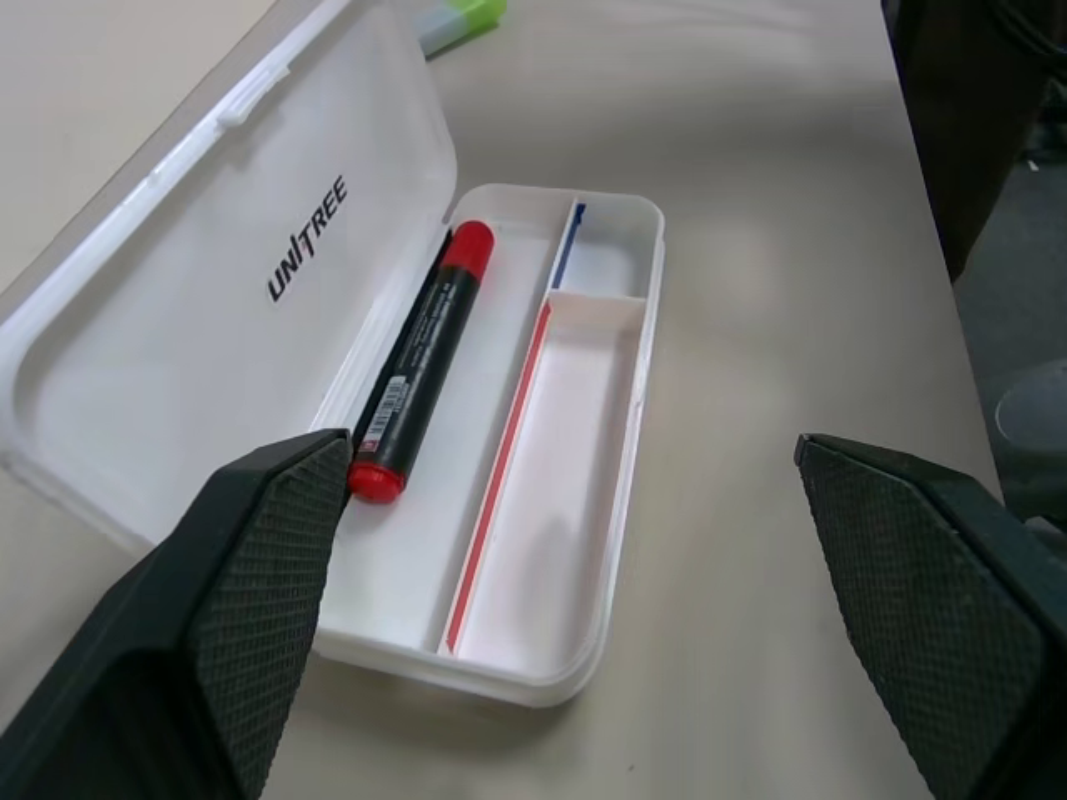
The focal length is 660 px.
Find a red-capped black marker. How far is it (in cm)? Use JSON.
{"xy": [387, 450], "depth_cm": 19.3}
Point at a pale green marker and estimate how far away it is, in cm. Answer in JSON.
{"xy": [445, 34], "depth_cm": 36.2}
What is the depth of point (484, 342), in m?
0.232
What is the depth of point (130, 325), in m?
0.135
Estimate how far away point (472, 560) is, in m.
0.177
